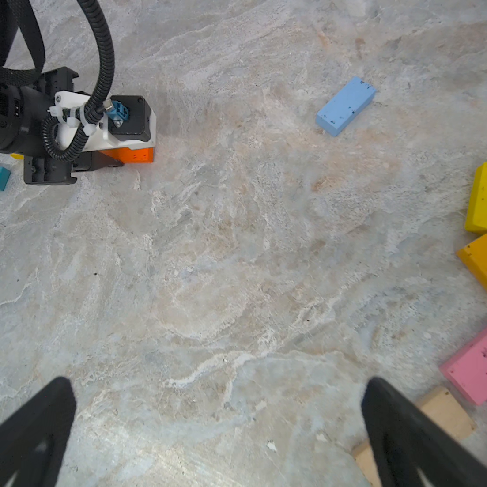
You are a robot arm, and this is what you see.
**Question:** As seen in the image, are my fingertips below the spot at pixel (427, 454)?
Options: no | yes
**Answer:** no

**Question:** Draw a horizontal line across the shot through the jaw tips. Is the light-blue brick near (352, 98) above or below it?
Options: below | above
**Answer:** above

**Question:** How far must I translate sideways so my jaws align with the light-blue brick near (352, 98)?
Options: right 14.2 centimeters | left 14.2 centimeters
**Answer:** right 14.2 centimeters

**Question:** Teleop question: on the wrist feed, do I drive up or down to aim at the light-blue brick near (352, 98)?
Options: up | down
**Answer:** up

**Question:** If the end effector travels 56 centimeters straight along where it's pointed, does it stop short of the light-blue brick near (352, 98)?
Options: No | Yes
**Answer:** No

